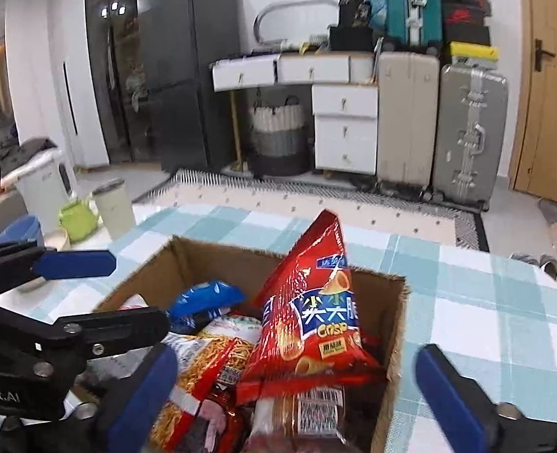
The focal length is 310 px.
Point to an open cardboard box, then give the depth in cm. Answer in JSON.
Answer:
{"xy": [392, 368], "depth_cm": 12.5}

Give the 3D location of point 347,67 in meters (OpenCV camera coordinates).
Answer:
(0.337, -0.831, 1.408)

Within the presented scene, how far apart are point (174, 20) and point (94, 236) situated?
167.2cm

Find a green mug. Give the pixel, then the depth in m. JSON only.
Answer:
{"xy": [79, 217], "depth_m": 0.689}

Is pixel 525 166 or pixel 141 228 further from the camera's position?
pixel 525 166

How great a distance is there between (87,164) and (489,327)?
3604 mm

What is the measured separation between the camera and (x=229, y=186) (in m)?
1.865

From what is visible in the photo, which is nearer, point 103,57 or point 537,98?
point 537,98

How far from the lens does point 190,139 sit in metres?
2.033

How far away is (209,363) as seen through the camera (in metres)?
0.153

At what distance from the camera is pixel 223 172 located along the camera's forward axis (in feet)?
6.919

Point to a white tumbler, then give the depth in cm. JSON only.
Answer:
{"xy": [113, 209], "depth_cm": 60.7}

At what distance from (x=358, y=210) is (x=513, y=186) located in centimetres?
125.5

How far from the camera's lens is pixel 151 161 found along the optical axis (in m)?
2.510

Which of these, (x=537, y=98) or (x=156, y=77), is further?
(x=156, y=77)

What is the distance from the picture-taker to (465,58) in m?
1.184

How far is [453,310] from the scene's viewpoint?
0.281 m

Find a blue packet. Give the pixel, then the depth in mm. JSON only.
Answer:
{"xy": [204, 298], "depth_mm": 221}

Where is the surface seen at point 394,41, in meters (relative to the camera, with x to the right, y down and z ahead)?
(0.559, -0.961, 1.274)

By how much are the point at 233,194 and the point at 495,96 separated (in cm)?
149.3

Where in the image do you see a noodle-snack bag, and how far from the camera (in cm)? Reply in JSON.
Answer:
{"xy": [202, 368], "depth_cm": 15.0}

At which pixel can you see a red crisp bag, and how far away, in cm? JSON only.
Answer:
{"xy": [311, 312], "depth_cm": 13.0}

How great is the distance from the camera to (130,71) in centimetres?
211.0
